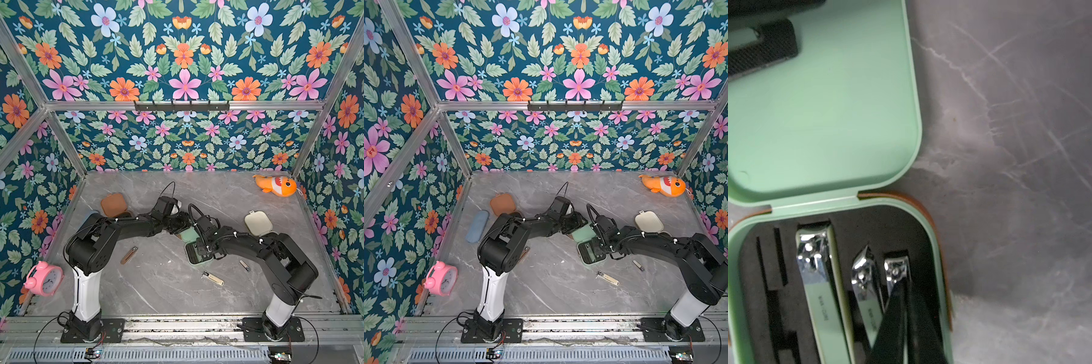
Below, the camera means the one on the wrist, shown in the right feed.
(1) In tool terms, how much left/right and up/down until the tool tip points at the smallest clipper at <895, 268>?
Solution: Left 0 millimeters, up 12 millimeters.
